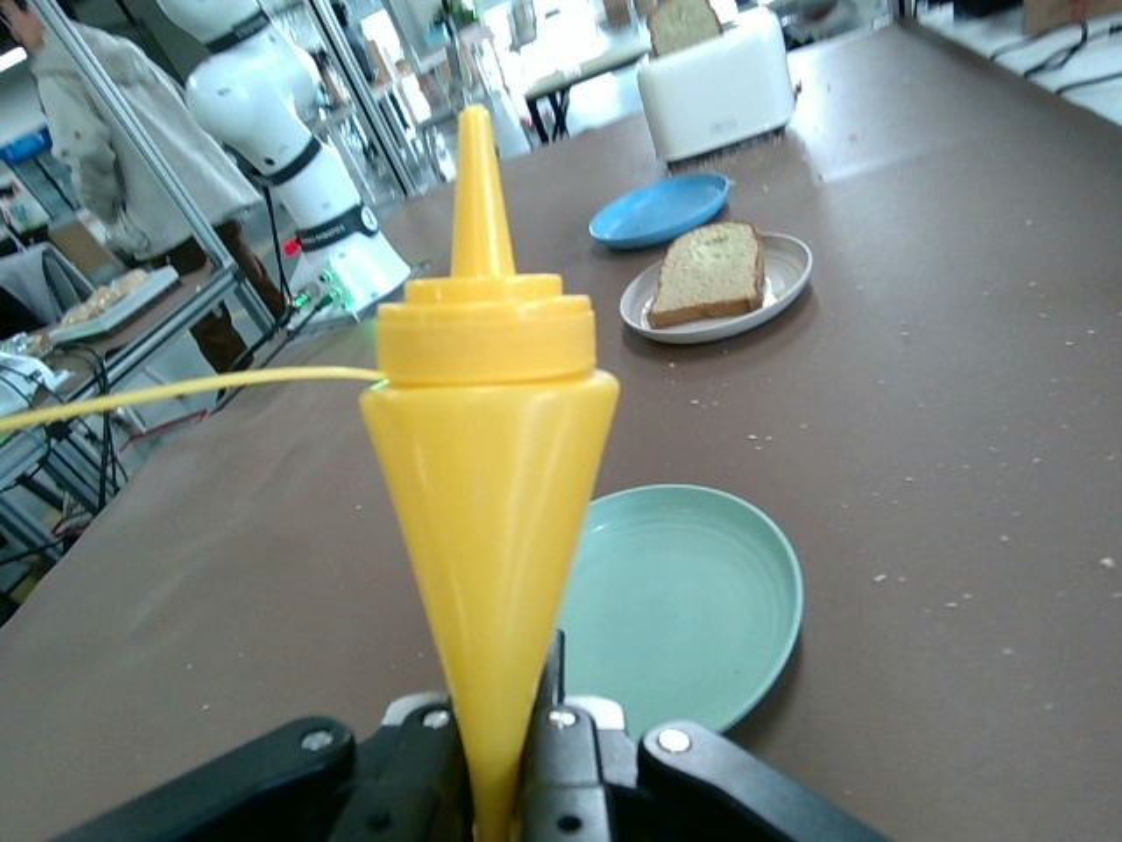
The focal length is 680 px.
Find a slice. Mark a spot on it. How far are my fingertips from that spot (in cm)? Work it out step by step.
Where the fingertips would meet: pixel (520, 671), depth ≈ 16.4 cm
Slice: pixel (710, 276), depth ≈ 69.6 cm
Ahead = object depth - fingertip depth = 69.6 - 16.4 = 53.2 cm
Right of the fingertips ≈ 16.0 cm
Down from the fingertips ≈ -21.1 cm
Distance = √(ahead² + right² + down²) = √(53.2² + 16.0² + (-21.1)²) = 59.4 cm
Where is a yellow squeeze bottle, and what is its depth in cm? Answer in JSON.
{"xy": [488, 421], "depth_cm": 9.8}
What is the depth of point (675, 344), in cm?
66.9
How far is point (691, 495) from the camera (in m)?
0.461
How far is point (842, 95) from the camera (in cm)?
110.5
